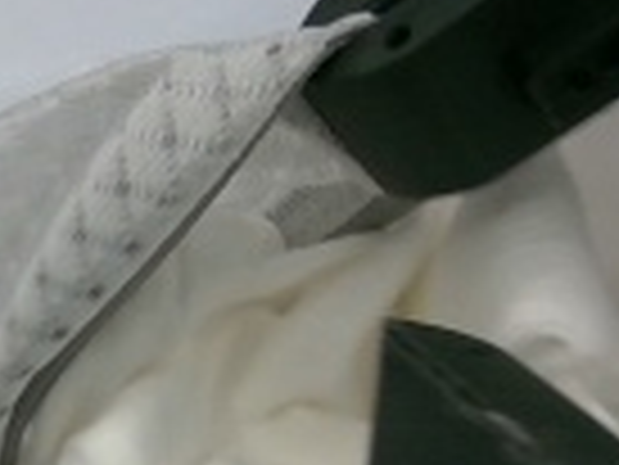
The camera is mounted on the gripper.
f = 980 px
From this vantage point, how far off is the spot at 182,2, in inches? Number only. 17.7
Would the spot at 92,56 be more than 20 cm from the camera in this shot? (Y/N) Y
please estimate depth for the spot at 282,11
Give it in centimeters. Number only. 45.1
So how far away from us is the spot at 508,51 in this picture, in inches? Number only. 6.0
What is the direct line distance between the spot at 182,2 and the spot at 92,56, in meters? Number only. 0.060
